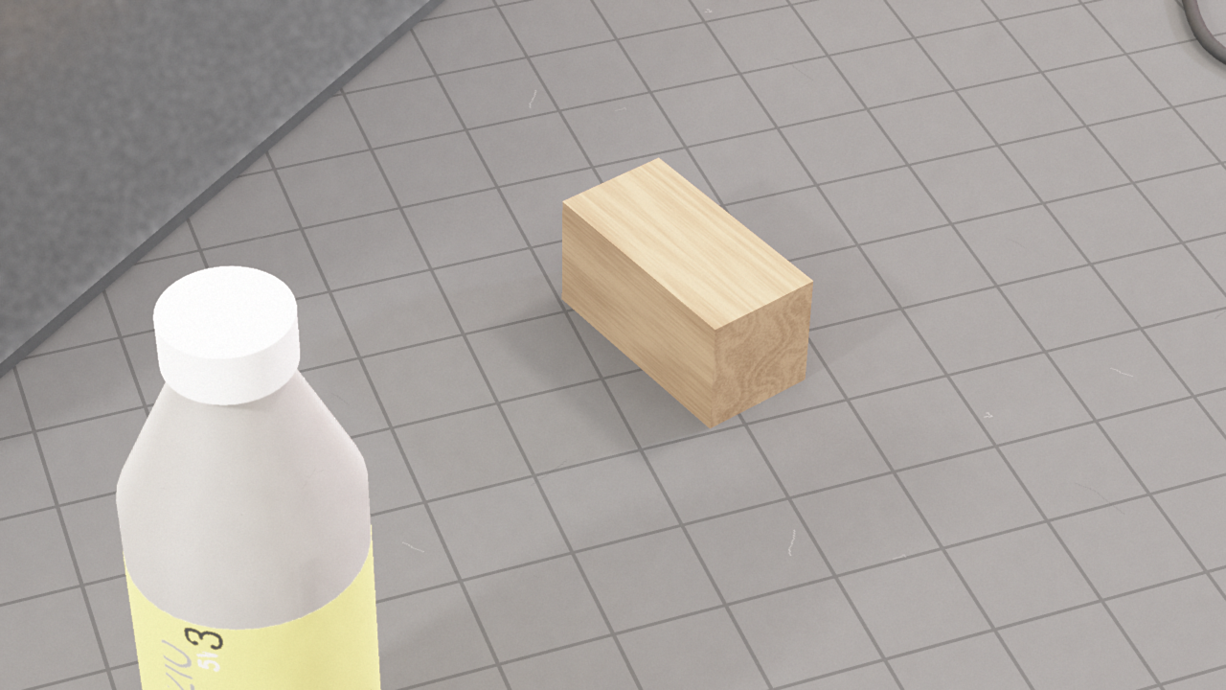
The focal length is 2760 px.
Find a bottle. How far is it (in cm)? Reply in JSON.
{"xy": [245, 505], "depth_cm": 59.2}
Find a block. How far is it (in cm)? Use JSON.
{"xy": [686, 291], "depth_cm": 79.4}
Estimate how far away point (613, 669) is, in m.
0.735
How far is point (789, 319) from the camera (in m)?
0.802
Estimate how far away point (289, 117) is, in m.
0.904
